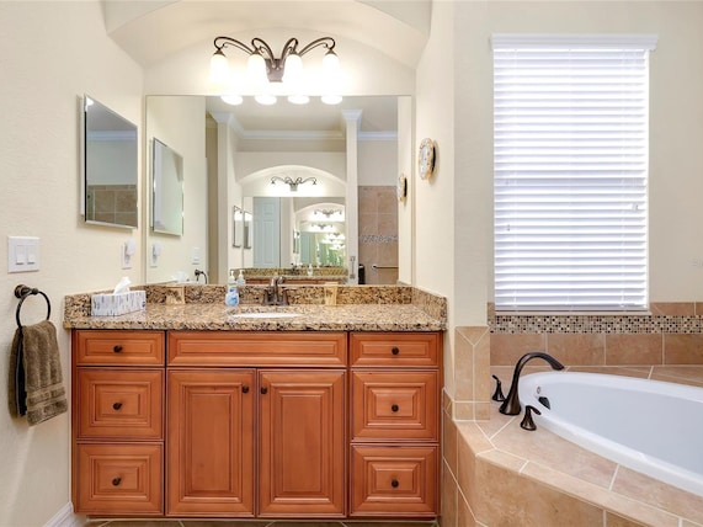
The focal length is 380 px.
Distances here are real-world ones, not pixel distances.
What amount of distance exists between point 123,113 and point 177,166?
400mm

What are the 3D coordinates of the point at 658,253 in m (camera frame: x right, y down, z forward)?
(1.66, -0.06, 2.12)

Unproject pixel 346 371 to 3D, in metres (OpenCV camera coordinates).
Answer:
(-0.02, 0.47, 1.68)

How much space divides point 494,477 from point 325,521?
0.97 metres

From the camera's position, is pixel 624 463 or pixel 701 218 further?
pixel 701 218

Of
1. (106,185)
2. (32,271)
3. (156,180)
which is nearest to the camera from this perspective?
(32,271)

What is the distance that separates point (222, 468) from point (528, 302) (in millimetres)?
1757

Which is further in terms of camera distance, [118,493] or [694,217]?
[694,217]

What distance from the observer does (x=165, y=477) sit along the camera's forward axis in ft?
5.47

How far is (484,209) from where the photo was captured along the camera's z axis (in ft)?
4.82

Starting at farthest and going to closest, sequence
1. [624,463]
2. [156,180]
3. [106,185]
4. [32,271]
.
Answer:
[156,180], [106,185], [32,271], [624,463]

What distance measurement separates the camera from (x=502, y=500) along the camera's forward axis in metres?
1.18

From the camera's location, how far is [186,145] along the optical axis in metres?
2.35

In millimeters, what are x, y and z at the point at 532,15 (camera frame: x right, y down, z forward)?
(970, -1333, 2085)

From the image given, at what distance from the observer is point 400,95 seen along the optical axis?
2279 mm

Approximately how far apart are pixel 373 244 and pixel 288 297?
604 millimetres

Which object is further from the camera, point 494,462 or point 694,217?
point 694,217

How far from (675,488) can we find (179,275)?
2351 mm

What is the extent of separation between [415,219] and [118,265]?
64.8 inches

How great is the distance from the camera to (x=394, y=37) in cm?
209

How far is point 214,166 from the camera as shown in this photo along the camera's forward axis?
2405 millimetres

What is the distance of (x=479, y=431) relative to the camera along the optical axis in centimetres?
141

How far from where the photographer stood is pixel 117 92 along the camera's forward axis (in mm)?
2005
